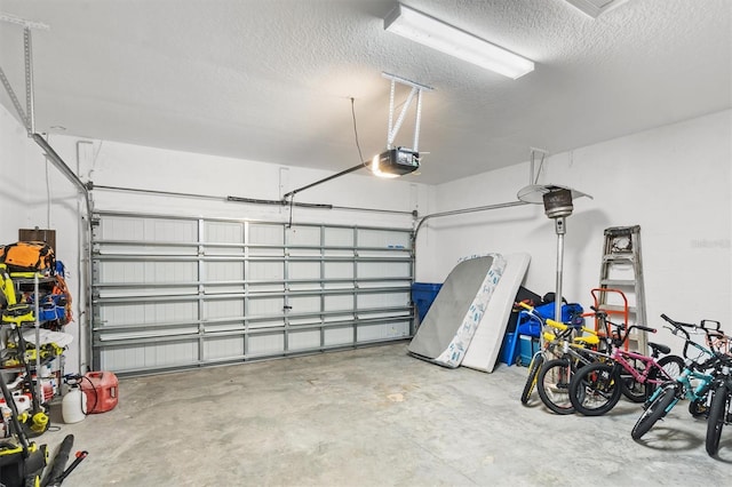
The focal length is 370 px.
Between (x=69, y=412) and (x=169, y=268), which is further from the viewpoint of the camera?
(x=169, y=268)

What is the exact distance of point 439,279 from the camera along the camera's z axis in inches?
276

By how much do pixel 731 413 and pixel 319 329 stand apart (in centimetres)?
466

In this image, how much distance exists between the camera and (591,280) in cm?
461

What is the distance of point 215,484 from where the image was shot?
2.30 metres

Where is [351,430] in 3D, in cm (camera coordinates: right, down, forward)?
(-12, 153, 301)

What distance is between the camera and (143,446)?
2758 mm

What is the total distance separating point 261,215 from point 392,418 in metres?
3.43

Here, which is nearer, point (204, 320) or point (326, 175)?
point (204, 320)

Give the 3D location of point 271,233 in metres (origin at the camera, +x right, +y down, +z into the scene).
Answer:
(-1.40, -0.14, 5.44)

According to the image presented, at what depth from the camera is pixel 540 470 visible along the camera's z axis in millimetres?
2449

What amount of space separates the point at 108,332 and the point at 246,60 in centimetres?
373

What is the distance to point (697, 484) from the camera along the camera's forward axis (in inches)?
90.1

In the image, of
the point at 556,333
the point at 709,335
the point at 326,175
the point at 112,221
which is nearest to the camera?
the point at 709,335

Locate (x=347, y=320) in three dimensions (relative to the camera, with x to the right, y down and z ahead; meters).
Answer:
(-0.31, 1.26, 6.00)

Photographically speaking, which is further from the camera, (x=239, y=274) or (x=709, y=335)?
(x=239, y=274)

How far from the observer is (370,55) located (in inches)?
101

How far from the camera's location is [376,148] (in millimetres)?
4754

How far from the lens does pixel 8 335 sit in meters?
3.10

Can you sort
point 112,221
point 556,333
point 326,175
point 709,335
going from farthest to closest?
1. point 326,175
2. point 112,221
3. point 556,333
4. point 709,335

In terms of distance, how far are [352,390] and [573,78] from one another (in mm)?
3555

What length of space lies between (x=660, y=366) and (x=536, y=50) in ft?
9.37

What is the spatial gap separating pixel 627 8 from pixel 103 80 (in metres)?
3.64
